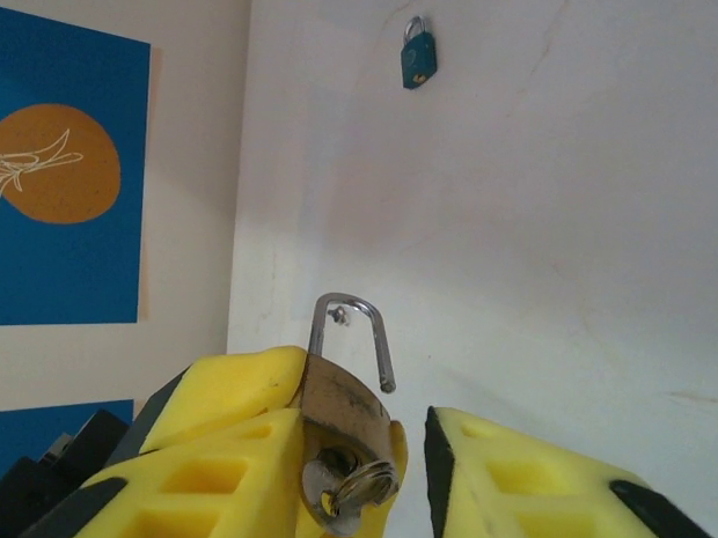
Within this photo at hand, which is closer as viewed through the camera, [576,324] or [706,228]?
[706,228]

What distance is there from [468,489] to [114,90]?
733mm

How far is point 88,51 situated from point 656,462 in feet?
2.467

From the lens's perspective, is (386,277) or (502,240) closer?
(502,240)

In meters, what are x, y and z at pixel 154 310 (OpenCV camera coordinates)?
(-0.316, 0.064, 0.702)

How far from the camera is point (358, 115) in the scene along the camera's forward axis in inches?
14.01

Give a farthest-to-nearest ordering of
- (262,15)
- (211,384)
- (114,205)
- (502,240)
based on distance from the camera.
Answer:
(114,205)
(262,15)
(502,240)
(211,384)

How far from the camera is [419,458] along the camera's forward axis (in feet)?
0.888

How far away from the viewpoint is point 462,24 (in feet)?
0.824

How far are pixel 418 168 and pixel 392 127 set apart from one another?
0.047 meters

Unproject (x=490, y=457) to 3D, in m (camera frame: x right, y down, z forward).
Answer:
(0.020, 0.029, 0.070)

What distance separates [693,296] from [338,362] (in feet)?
0.866

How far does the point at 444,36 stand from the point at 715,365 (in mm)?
217

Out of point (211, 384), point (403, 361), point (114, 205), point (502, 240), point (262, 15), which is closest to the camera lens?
point (211, 384)

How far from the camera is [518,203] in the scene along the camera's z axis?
21.2 cm

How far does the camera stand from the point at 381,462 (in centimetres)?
9.5

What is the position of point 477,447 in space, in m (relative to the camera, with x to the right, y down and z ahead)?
(0.019, 0.029, 0.073)

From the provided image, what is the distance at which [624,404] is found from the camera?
0.165 m

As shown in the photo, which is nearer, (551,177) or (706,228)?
(706,228)

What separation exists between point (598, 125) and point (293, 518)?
17.5 centimetres

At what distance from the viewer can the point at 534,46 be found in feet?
0.679

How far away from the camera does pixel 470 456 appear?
0.070 meters

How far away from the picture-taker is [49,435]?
2.184 feet
